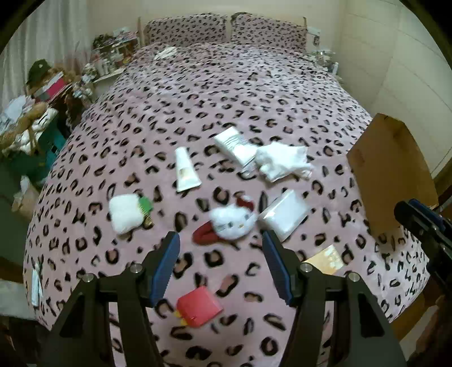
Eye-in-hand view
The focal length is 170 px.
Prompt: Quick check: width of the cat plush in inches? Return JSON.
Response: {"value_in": 2.3}

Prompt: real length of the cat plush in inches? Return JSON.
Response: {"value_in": 4.3}

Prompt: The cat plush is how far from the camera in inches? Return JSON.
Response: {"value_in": 10.4}

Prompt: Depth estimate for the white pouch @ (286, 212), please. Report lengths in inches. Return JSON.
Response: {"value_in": 11.0}

